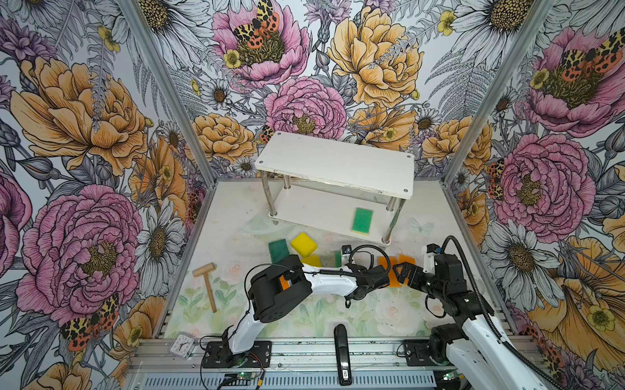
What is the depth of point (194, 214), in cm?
112.2
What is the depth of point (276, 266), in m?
0.53
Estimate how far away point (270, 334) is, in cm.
79.3
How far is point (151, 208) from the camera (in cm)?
83.8
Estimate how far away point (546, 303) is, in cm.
73.8
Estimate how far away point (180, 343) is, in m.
0.76
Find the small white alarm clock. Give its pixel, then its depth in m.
(183, 345), 0.754 m
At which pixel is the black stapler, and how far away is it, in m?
(340, 332), 0.764 m
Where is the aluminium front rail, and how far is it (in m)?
(227, 365), 0.662 m
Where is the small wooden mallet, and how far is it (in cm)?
(198, 271), 91.0 cm
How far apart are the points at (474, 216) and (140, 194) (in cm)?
128.3
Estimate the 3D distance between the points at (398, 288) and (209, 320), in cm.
66.0
